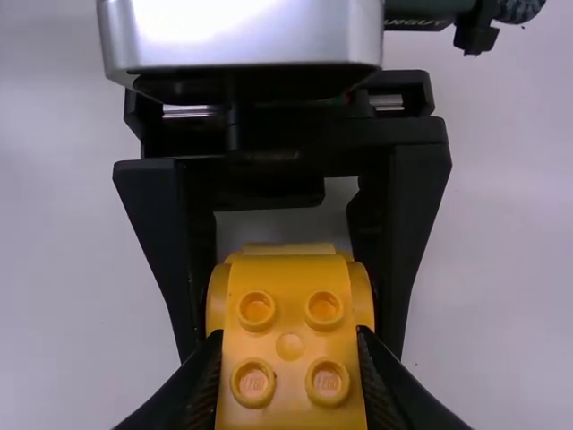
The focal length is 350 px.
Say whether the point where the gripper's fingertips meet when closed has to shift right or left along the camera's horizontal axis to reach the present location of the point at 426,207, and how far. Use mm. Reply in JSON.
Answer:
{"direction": "right", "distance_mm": 40}

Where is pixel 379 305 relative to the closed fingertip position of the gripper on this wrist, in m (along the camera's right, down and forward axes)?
(0.028, -0.008, 0.015)

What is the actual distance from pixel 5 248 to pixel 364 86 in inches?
6.87

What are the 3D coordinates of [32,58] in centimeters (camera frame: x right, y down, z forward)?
(-18.6, -11.7, 25.4)

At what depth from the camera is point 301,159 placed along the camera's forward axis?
0.344ft

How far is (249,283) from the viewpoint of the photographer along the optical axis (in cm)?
9.2

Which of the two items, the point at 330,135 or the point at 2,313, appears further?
the point at 2,313

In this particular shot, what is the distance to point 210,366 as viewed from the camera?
0.245 ft

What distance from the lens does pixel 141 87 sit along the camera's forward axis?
0.064 metres

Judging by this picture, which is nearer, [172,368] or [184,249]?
[184,249]

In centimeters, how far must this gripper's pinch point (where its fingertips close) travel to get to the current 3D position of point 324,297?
1.9

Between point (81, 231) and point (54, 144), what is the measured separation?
0.071m

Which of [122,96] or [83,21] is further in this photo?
[83,21]

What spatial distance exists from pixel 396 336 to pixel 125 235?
0.127 metres

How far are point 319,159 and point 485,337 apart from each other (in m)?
0.096

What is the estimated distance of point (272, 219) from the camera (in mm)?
168

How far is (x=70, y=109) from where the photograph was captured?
0.219m

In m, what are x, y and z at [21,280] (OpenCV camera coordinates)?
(-0.117, 0.027, 0.153)

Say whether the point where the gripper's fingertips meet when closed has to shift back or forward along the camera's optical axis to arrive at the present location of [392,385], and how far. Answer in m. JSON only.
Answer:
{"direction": "back", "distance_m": 0.032}

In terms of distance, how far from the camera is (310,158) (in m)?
0.105

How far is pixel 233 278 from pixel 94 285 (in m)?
0.090

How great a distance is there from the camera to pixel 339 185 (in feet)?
0.582

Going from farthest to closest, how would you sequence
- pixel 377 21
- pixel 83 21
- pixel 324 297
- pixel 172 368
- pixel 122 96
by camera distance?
pixel 83 21 > pixel 122 96 > pixel 172 368 > pixel 324 297 > pixel 377 21

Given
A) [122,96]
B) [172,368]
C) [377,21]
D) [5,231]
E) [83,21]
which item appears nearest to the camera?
[377,21]

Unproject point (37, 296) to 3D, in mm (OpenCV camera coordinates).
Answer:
(-108, 33, 149)

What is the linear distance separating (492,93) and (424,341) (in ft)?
0.547

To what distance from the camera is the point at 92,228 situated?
168 mm
